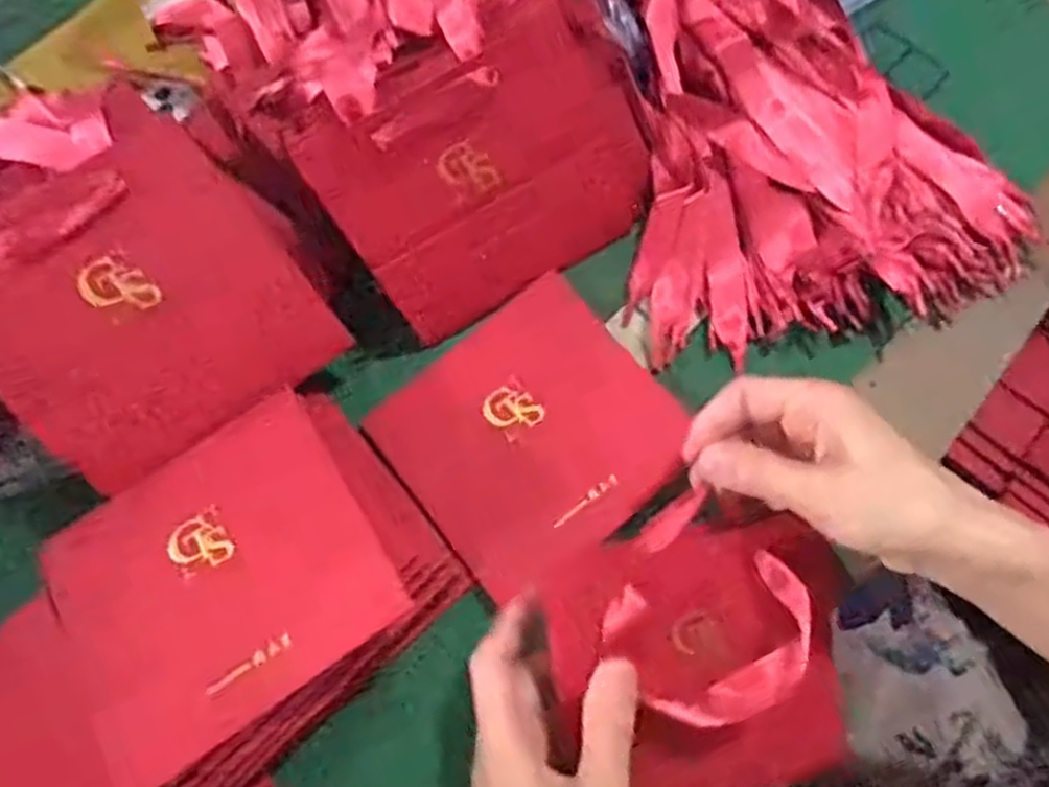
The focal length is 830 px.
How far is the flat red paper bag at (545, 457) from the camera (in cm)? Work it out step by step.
Edge pixels: (431, 521), (639, 361)
Actual size ≈ 14.3 cm
Size in pixels = √((639 - 431)² + (521 - 361)²) = 262 px
Distance = focal length × actual size / size in pixels = 830 × 14.3 / 262 = 45.3 cm
